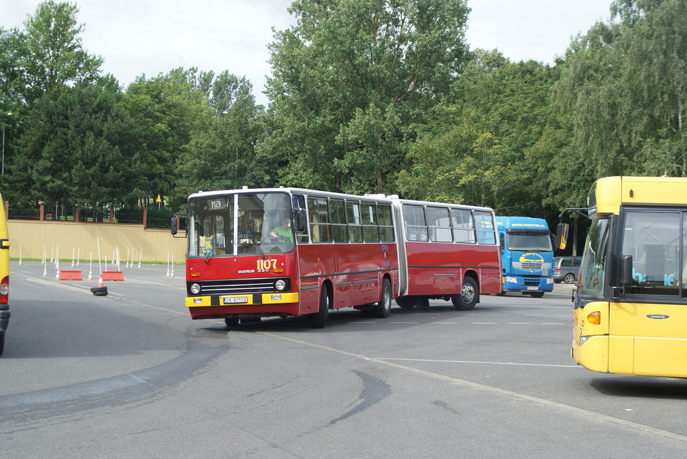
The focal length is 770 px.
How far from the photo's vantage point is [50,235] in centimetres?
6141

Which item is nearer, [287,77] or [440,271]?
[440,271]

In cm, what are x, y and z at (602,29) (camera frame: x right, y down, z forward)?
(1491, -1157, 4431)

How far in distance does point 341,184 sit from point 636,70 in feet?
69.3

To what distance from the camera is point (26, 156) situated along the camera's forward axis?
210ft

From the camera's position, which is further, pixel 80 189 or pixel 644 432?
pixel 80 189

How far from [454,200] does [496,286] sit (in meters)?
16.0

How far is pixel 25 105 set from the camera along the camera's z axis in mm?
70062

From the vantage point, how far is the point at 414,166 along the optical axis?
144ft

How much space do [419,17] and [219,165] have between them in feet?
81.9

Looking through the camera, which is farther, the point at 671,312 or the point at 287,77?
the point at 287,77

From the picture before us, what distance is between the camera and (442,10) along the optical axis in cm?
4916

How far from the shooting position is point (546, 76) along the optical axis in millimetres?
59062

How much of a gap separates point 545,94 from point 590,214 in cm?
4581

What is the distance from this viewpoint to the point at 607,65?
1647 inches

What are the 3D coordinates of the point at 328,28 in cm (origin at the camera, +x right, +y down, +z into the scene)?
(-95, -1262, 4819)

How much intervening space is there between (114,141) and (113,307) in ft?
157

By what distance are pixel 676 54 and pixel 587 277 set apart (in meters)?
31.8

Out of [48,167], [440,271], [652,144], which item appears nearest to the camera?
[440,271]

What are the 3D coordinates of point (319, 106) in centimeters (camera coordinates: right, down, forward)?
(-160, -823, 5153)

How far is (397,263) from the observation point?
68.8ft

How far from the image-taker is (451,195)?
40.6 metres

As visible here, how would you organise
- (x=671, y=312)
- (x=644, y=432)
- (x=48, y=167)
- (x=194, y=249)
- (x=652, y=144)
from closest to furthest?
(x=644, y=432) → (x=671, y=312) → (x=194, y=249) → (x=652, y=144) → (x=48, y=167)
